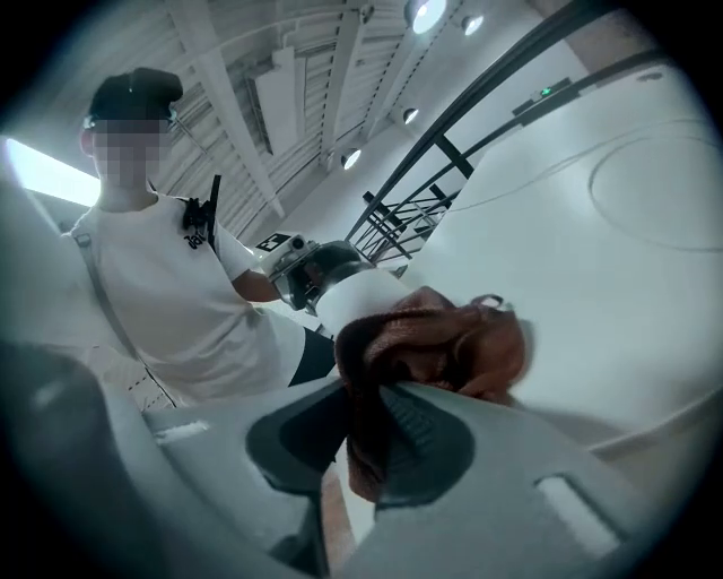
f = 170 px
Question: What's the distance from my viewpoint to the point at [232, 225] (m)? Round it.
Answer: 2.79

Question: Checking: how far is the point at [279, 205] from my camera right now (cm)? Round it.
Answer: 336

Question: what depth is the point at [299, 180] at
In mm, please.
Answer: 3803

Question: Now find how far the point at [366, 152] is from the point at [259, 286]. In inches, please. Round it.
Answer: 215

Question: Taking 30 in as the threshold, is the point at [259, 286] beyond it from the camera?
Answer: No.

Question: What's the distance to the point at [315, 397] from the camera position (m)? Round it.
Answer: 0.07

